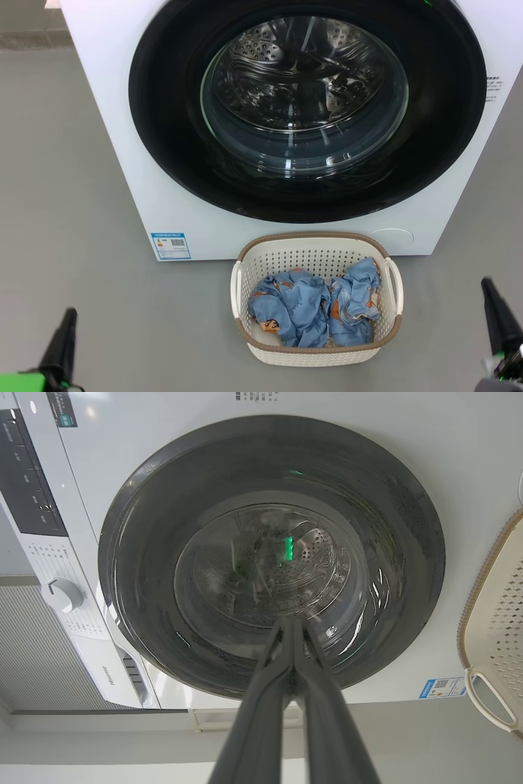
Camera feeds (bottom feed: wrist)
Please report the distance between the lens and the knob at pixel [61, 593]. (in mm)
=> 408 mm.
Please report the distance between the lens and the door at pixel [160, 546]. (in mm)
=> 363 mm.
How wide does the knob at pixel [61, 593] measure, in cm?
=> 5.4 cm.
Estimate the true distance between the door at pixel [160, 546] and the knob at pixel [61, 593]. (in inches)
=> 7.3 in.
